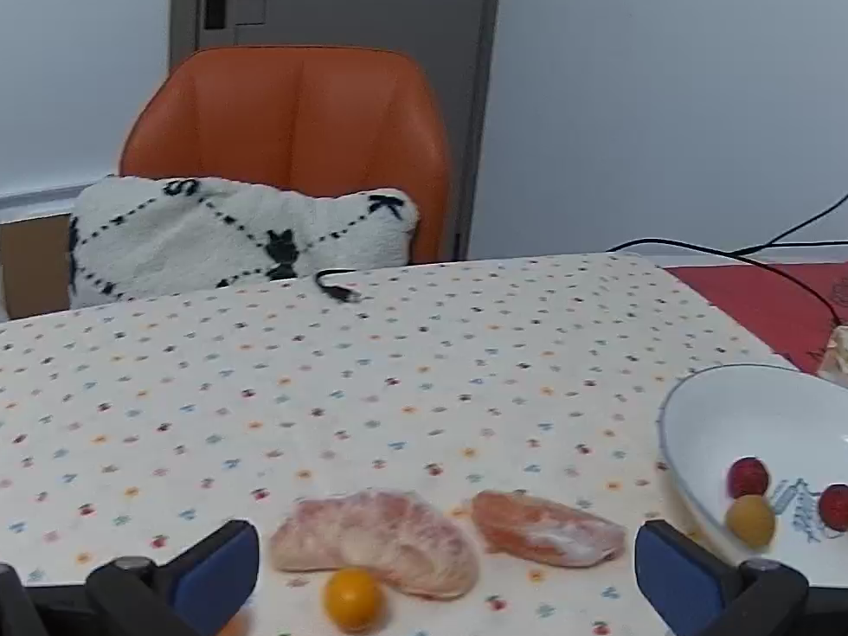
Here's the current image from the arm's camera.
**If a sideways scanning beam hits the small yellow fruit seen at column 748, row 517 after the small orange seen at column 353, row 600, is it travelling toward the left or right?**
right

**One statement says the white plate seen at column 814, row 432 is right of the image centre; another says it is left. Which should be rejected, the second or the first?**
the second

**If a plate must go to the left of both the small yellow fruit seen at column 748, row 517 and the small orange seen at column 353, row 600 in the image, which one must it go beside, the small yellow fruit seen at column 748, row 517 or the small orange seen at column 353, row 600?**
the small orange

